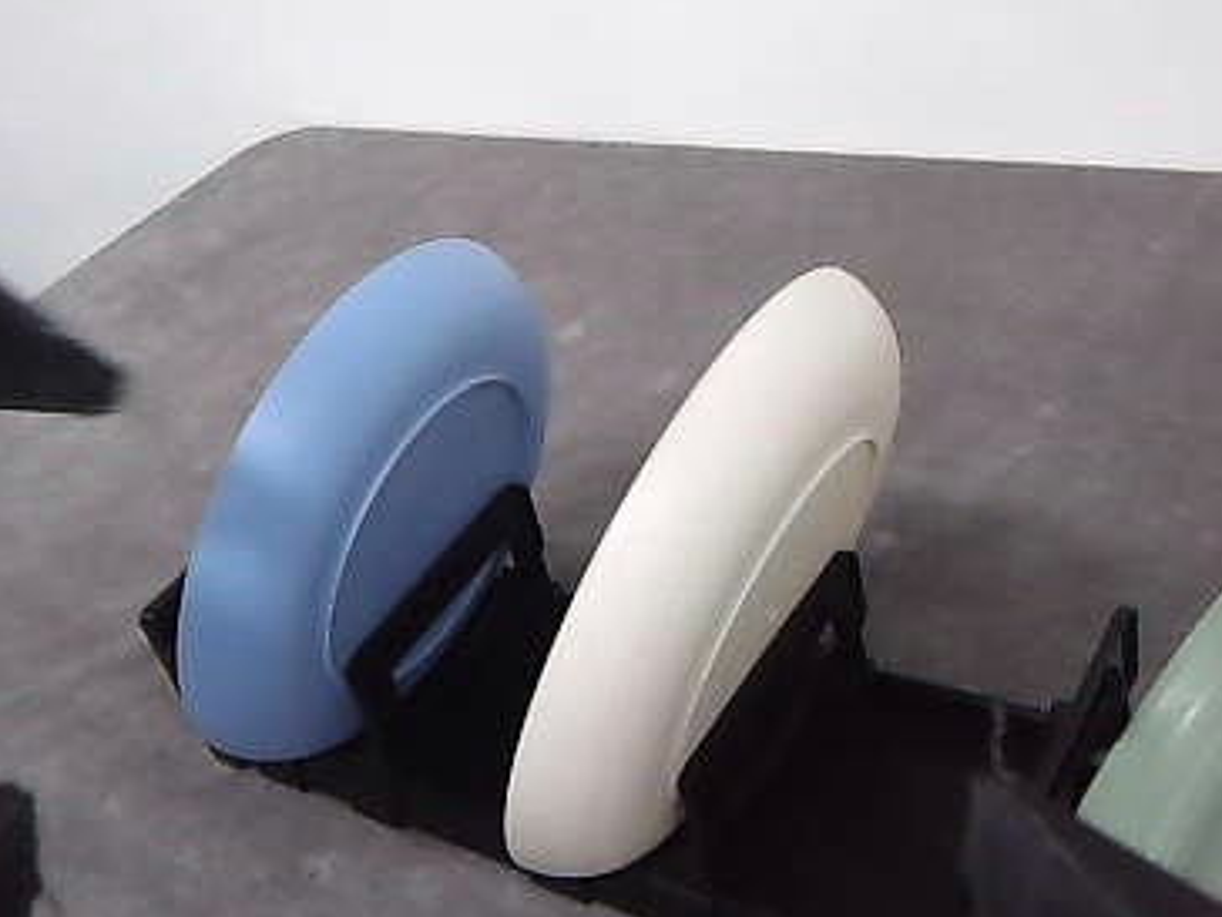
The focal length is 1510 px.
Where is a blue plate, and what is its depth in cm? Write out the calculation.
Position in the image: (397, 418)
Edge pixels: (195, 724), (511, 273)
Apparent size = √((511 − 195)² + (724 − 273)²) = 551 px
Actual size ≈ 18.5 cm
Depth = focal length × actual size / apparent size = 1510 × 18.5 / 551 = 50.7 cm
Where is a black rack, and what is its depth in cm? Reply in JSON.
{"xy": [810, 864], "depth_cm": 47.7}
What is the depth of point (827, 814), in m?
0.49
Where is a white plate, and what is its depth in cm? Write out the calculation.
Position in the image: (757, 485)
Edge pixels: (522, 865), (874, 301)
Apparent size = √((874 − 522)² + (865 − 301)²) = 665 px
Actual size ≈ 18.1 cm
Depth = focal length × actual size / apparent size = 1510 × 18.1 / 665 = 41.1 cm
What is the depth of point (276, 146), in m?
1.13
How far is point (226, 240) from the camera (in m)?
1.02
